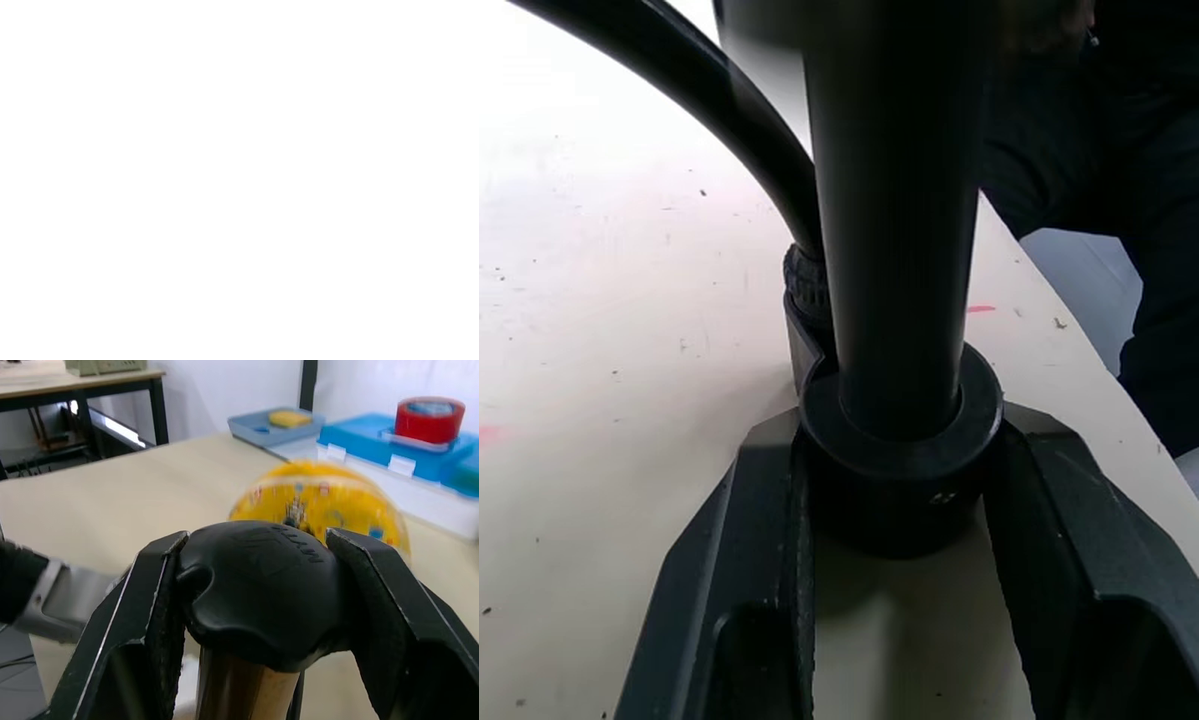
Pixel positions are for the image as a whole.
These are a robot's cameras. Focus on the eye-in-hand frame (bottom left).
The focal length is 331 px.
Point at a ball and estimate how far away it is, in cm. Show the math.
Position in the image: (327, 502)
Edge pixels: (255, 485), (405, 524)
Size in the image = √((405 - 255)² + (524 - 485)²) = 155 px
Real size ≈ 12.5 cm
Distance = focal length · real size / size in the image = 331 · 12.5 / 155 = 26.7 cm
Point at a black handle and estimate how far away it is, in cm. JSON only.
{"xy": [260, 586], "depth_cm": 6.7}
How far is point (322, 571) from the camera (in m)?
0.072
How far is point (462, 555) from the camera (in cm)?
41.7
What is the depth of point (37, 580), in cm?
24.9
